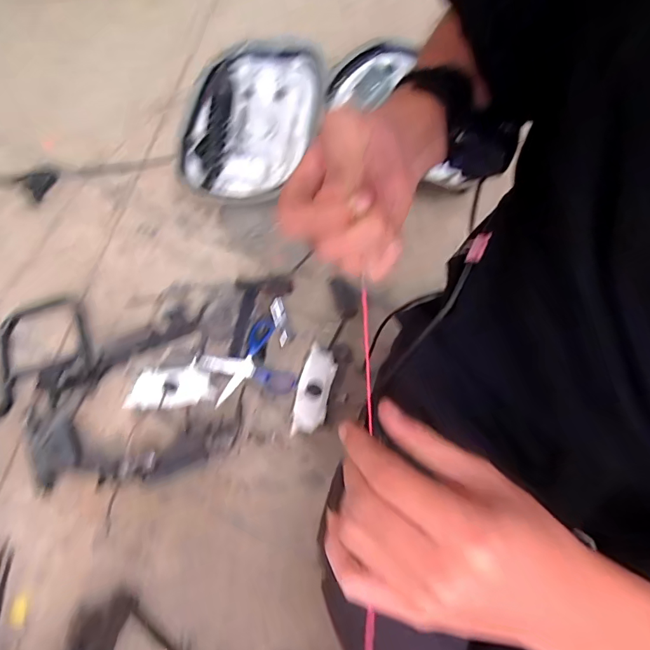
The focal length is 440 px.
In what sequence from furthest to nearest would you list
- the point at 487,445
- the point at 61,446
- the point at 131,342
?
1. the point at 131,342
2. the point at 61,446
3. the point at 487,445

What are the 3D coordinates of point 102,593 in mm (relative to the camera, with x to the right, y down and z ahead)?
(-348, 416, 684)

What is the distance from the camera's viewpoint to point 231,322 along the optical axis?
0.789m

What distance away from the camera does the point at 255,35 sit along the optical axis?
95.2 cm

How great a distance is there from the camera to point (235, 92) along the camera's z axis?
0.843 m

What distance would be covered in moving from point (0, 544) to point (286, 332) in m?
0.568

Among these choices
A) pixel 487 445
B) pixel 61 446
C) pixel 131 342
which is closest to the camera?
pixel 487 445

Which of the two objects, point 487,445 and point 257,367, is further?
point 257,367

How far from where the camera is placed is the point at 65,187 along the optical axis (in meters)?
0.783

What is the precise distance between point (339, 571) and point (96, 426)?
0.650 m

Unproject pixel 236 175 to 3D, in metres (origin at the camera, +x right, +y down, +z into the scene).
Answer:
(-0.166, -0.280, 0.805)

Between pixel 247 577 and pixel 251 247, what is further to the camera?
pixel 251 247

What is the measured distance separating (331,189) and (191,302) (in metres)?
0.615

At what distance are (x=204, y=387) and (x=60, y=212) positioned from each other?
43.7cm

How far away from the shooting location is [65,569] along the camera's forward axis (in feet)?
2.260

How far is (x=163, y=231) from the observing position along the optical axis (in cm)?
82.3

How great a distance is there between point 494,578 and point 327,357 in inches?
22.62

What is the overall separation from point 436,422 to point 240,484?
40.3 cm

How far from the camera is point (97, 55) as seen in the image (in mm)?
874

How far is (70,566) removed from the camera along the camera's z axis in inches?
27.17

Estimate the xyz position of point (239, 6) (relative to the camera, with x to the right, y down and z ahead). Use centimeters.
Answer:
(-18.4, -68.3, 91.4)

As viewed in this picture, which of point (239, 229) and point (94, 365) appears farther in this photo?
point (239, 229)

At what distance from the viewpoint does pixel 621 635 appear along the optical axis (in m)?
0.215
